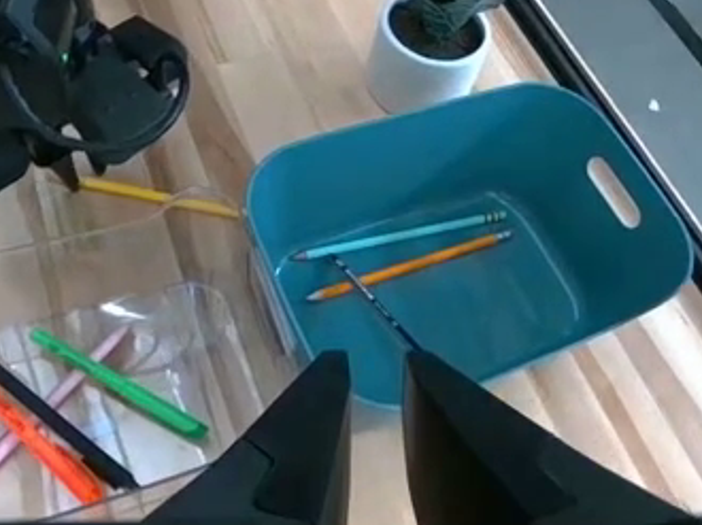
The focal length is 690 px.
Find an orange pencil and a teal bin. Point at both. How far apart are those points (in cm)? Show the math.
Orange pencil: pixel (77, 479), depth: about 44.5 cm
Teal bin: pixel (498, 151), depth: about 55.9 cm
Offset in the image plane: about 37.9 cm
Depth offset = 55.9 - 44.5 = 11.4 cm
Distance = sqrt(offset in the image plane^2 + depth offset^2) = sqrt(37.9^2 + 11.4^2) = 39.6 cm
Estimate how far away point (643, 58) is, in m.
2.038
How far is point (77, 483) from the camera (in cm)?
44.3
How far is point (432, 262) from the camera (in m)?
0.563
